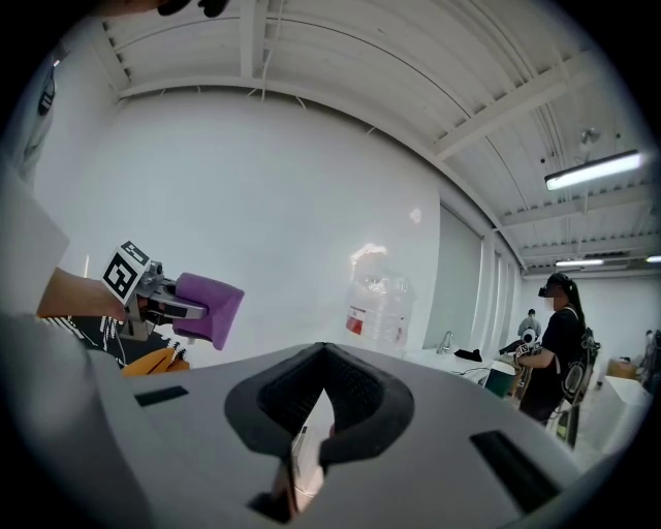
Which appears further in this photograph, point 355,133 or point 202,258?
point 355,133

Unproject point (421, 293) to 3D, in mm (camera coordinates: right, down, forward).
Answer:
(785, 256, 1218)

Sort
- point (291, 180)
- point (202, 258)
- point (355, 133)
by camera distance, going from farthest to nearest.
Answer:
point (355, 133) > point (291, 180) > point (202, 258)

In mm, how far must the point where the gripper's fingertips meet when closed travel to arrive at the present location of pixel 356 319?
520

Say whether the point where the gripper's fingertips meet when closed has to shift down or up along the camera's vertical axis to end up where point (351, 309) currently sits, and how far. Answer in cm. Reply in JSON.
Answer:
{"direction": "down", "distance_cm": 13.9}

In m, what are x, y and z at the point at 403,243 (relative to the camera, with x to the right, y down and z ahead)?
(0.589, -0.170, 1.192)

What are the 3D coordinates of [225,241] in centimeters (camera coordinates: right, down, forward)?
(-62.5, -13.7, 82.1)

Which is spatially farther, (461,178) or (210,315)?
(461,178)

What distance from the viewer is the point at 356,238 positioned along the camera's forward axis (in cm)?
106.8

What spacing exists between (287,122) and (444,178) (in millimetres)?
1806

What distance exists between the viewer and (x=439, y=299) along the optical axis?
147.2 cm

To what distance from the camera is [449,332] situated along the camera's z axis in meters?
1.159

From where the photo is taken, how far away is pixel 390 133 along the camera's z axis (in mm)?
1113

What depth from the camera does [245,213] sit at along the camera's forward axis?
34.05 inches

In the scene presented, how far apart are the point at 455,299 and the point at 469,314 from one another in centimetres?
53.5

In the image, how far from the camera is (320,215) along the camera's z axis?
3.288 feet

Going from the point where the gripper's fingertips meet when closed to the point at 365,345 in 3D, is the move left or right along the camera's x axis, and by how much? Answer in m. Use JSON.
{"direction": "right", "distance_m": 0.134}

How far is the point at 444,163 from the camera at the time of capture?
1.214 meters

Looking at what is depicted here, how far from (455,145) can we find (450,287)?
4.935ft

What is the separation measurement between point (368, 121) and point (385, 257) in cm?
119.7

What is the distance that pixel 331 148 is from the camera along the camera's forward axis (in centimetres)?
106.7

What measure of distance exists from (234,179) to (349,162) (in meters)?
0.853

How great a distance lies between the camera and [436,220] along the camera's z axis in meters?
1.356

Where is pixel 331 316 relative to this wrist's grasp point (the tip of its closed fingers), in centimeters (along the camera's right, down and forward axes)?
(0.9, 28.4, 86.4)

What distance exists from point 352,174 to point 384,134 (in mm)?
727

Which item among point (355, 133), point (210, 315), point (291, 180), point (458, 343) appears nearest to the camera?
point (210, 315)

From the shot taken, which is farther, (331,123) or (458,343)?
(458,343)
